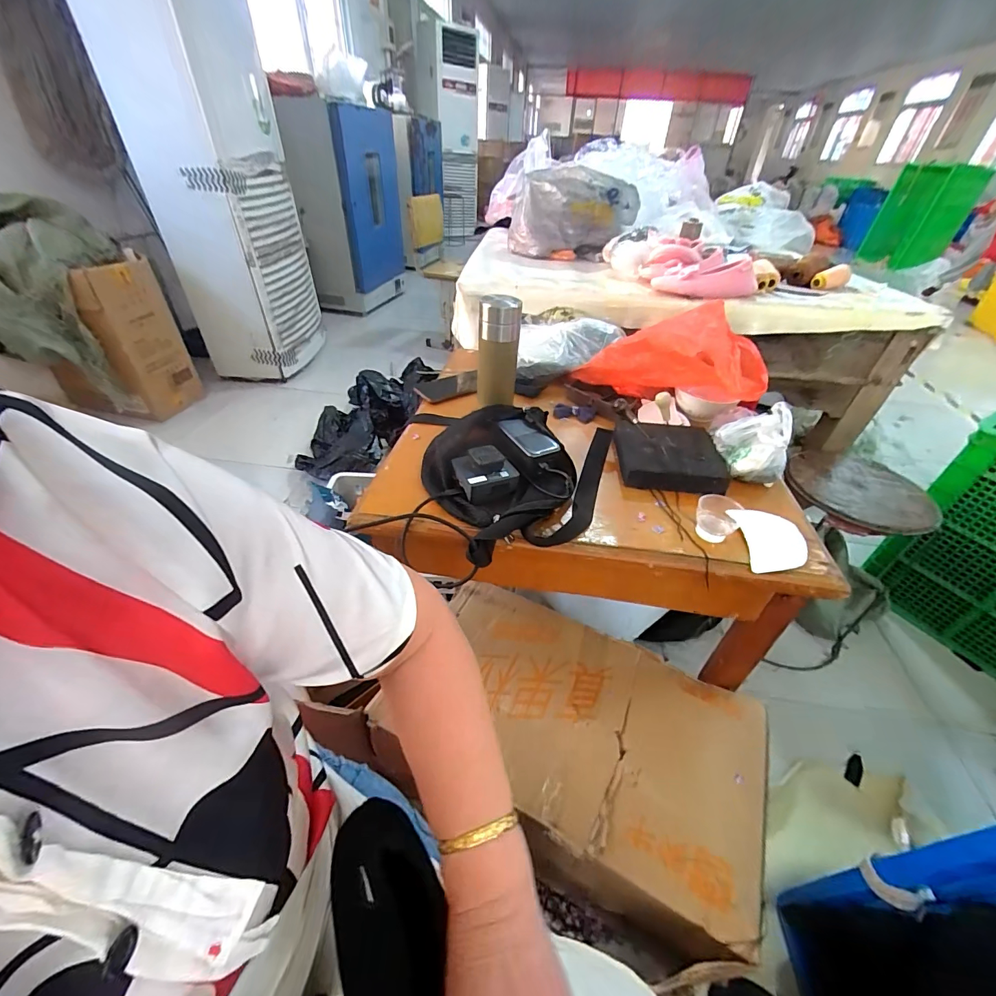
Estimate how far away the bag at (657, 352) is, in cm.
76.1
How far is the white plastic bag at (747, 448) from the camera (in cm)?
61.7
